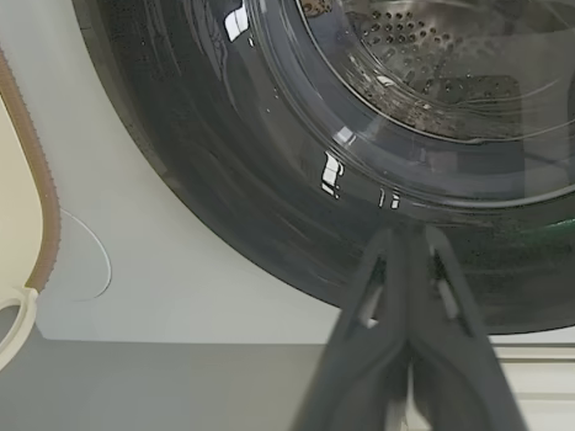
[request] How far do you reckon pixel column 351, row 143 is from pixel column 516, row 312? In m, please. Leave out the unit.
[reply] 0.163
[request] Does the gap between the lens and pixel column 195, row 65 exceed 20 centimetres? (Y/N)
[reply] Y
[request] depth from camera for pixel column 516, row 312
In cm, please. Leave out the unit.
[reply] 39.5
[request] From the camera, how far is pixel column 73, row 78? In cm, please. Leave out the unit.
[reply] 44.5
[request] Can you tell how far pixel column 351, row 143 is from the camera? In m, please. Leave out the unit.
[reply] 0.423
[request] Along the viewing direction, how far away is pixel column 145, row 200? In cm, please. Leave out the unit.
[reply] 49.5
